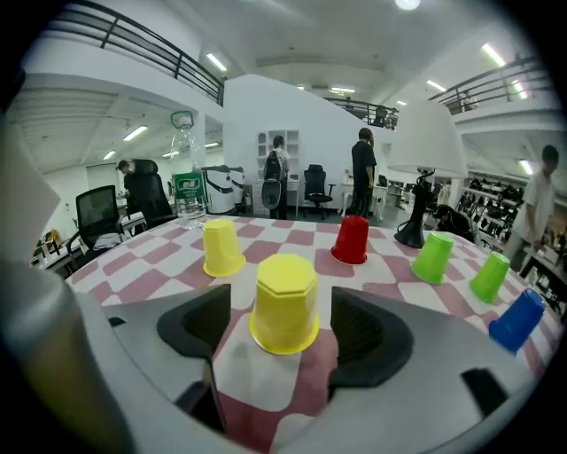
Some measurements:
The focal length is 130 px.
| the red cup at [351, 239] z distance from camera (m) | 0.2 |
